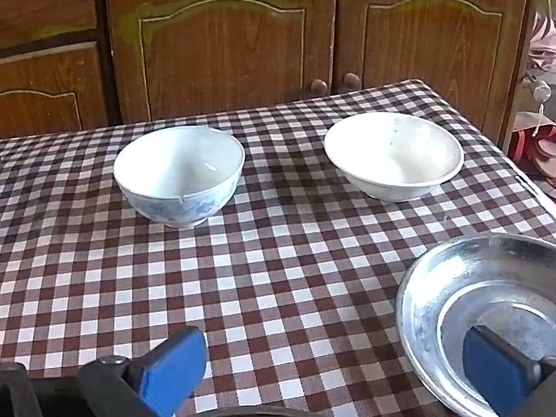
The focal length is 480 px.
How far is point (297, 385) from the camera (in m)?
0.324
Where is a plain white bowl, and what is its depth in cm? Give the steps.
Pixel: (393, 153)
Opposite edges: (327, 157), (464, 157)
Span in pixels = 464 - 327 = 137 px
Physical span: about 14.8 cm
Distance from the camera = focal length * physical span / span in pixels = 480 * 14.8 / 137 = 51.9 cm
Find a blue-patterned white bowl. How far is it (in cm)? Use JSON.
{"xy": [178, 173], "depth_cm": 48.6}
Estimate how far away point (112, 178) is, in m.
0.511
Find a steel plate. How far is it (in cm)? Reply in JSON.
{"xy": [521, 320], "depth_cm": 37.9}
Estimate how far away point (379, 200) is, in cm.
51.5
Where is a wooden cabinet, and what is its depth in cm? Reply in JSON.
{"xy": [223, 29], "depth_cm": 70.6}
